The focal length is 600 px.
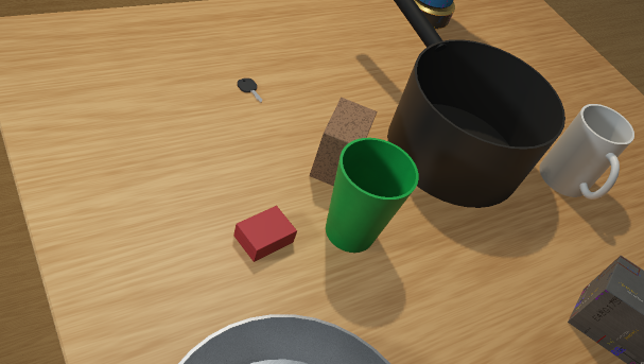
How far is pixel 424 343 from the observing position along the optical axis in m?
0.633

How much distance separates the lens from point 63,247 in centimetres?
60.6

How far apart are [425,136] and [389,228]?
120mm

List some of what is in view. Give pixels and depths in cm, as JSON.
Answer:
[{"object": "pot", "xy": [473, 103], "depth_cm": 89.0}, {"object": "mug", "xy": [588, 152], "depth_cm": 78.2}, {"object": "block", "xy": [264, 234], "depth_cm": 64.7}]

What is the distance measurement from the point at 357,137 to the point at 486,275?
0.225 metres

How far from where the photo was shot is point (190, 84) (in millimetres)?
806

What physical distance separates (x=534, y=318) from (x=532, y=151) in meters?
0.194

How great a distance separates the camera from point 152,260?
62.1 cm

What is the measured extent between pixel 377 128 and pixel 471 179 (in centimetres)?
16.2

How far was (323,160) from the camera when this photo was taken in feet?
2.371

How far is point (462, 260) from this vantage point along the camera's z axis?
71.9 cm

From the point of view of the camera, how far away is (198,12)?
91.3 centimetres

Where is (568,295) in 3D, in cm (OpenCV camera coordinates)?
(29.6, 13.7, 72.2)

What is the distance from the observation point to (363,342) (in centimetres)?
56.6

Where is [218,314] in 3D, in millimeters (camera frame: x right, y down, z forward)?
(-104, 133, 598)
